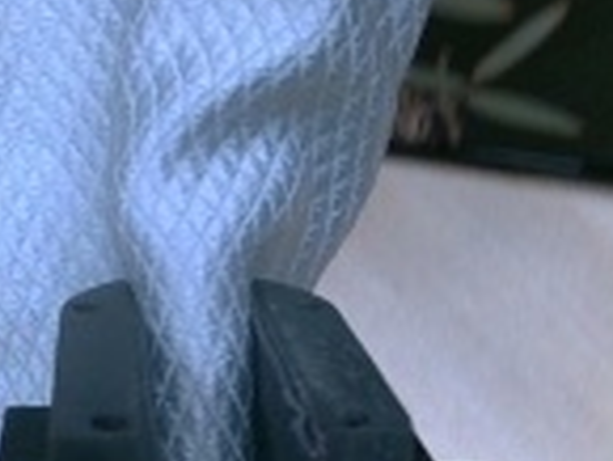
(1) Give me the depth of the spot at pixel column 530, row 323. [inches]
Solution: 6.9 in
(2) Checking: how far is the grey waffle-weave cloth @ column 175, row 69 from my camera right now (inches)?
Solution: 3.4 in
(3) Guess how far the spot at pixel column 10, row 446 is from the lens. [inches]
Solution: 2.9 in
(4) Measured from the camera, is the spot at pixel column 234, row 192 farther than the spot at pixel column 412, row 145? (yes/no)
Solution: no
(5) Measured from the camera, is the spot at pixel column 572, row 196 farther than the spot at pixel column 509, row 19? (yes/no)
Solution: yes
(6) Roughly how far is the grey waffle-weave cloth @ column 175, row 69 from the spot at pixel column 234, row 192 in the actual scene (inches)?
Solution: 0.5 in
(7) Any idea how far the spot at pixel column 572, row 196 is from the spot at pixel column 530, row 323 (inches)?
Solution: 1.0 in
